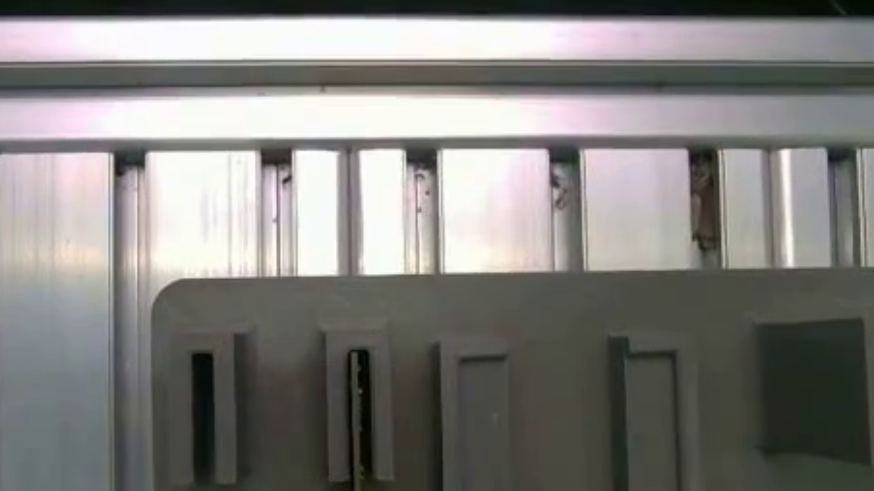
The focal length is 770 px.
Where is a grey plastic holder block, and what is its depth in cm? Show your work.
Position in the image: (654, 401)
Opposite edges: (613, 452), (698, 449)
Size in the image = √((698 - 613)² + (452 - 449)²) = 85 px
Actual size ≈ 2.0 cm
Depth = focal length · actual size / size in the image = 770 · 2.0 / 85 = 18.1 cm
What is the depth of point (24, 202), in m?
0.208
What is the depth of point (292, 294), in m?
0.201
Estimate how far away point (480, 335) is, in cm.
19.7
